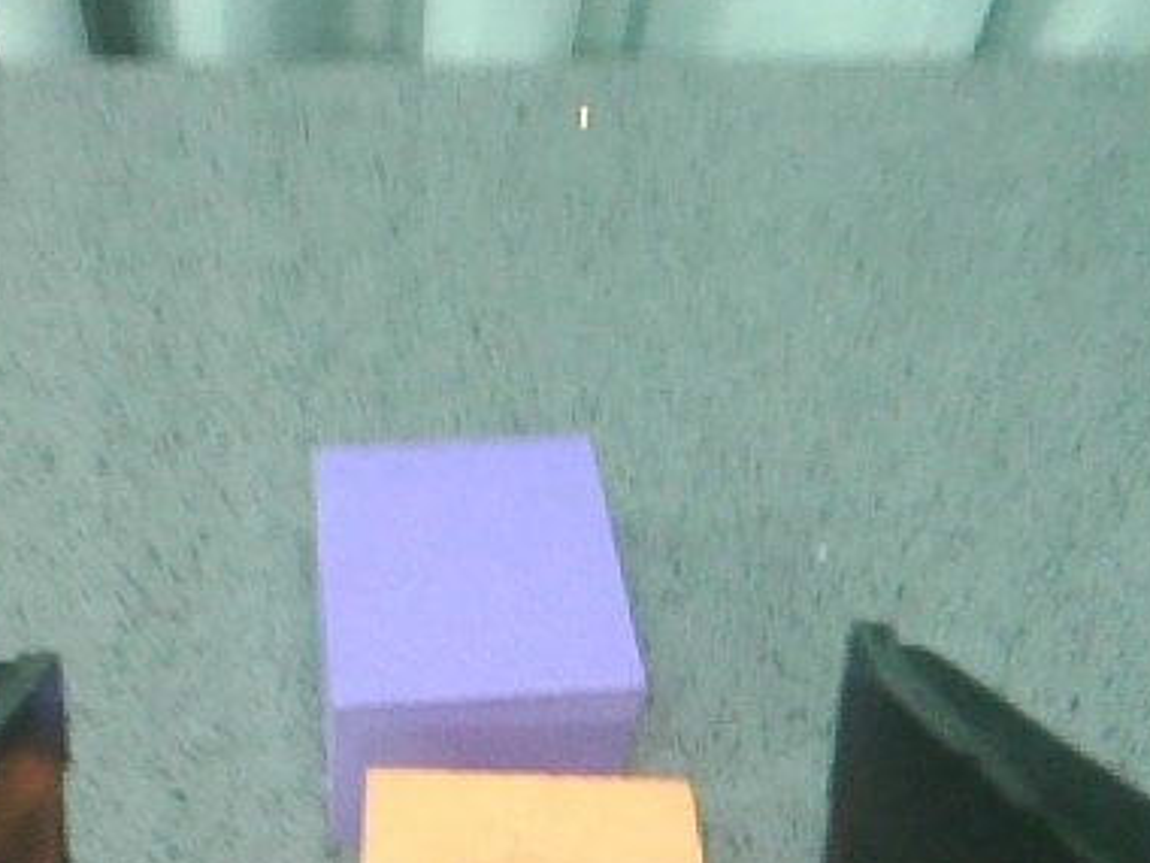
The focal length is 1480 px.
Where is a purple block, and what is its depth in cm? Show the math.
Location: (479, 637)
Edge pixels: (325, 646), (633, 632)
Span in pixels = sqrt((633 - 325)^2 + (646 - 632)^2) = 308 px
Physical span ≈ 5.9 cm
Depth = focal length * physical span / span in pixels = 1480 * 5.9 / 308 = 28.4 cm
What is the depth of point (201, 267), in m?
0.430
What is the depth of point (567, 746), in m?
0.293
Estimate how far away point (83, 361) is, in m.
0.405
